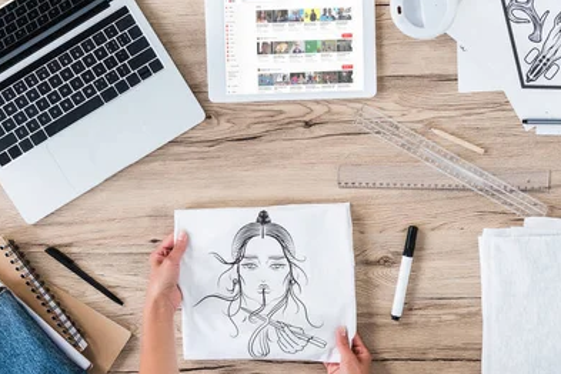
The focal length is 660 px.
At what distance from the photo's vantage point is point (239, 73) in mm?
940

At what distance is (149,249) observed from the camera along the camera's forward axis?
0.96 m

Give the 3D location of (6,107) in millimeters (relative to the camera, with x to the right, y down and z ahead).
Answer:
(-382, -111, 924)

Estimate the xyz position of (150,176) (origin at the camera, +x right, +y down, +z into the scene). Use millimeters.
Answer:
(-187, -16, 954)

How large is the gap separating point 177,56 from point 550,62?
1.74 feet

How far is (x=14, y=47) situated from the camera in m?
0.92

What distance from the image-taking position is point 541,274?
944 millimetres

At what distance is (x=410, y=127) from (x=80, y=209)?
0.49m

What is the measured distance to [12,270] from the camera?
961 millimetres

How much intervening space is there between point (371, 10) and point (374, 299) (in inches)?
16.3

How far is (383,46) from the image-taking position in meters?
0.94

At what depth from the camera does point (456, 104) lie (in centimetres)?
95

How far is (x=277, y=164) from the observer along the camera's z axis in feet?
3.13

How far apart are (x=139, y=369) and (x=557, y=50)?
75 cm

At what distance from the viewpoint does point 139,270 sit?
0.97 m

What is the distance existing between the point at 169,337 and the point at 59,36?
449 mm

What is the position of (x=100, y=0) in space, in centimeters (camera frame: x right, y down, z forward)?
(-25, -26, 92)

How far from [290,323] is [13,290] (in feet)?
1.32
